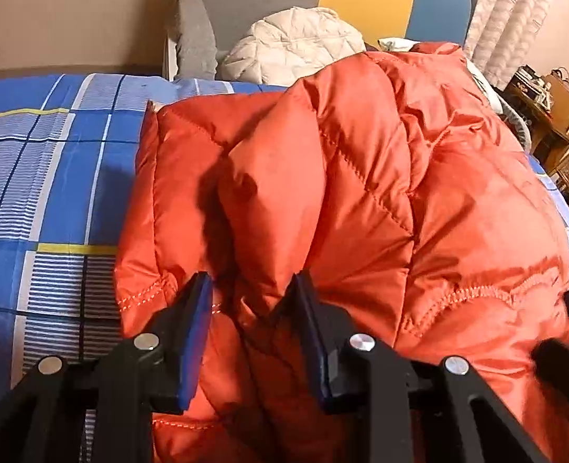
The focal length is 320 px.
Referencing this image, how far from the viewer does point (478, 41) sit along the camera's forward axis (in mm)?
1179

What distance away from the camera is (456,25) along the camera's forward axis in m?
1.032

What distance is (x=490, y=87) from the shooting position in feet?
3.058

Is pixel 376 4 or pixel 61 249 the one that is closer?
pixel 61 249

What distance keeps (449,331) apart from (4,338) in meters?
0.218

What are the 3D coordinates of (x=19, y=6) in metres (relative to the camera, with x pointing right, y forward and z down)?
(-1.055, 0.731, -0.904)

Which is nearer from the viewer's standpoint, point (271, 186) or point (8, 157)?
point (271, 186)

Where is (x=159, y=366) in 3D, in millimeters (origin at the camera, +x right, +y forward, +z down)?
(-29, 70, 33)

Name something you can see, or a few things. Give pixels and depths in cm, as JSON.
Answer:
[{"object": "orange jacket", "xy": [354, 189], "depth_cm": 12.0}]

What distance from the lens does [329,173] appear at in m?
0.122

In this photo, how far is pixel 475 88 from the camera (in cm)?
18.0

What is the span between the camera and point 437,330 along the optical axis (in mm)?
99

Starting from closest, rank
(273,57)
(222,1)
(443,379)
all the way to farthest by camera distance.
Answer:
(443,379)
(273,57)
(222,1)

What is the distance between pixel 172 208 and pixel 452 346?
11.2cm

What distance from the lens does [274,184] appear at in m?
0.108

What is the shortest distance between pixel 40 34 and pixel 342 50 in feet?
4.031

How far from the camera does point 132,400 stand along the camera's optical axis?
0.055m

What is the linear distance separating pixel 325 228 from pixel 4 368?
18.5 centimetres
